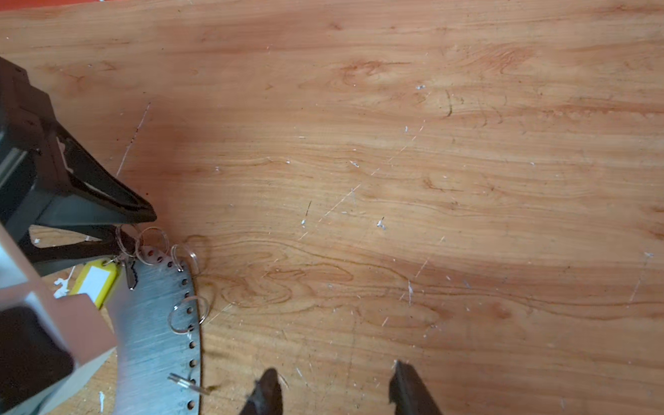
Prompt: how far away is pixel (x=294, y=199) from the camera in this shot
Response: Somewhere near 238 millimetres.

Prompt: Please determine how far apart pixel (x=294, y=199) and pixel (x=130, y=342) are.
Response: 129 millimetres

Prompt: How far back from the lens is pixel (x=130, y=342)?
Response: The depth is 210 millimetres.

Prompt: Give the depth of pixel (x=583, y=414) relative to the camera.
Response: Depth: 151 millimetres.

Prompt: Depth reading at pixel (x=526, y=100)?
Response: Pixel (x=526, y=100) sits about 241 millimetres away.

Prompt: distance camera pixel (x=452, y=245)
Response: Roughly 199 millimetres.

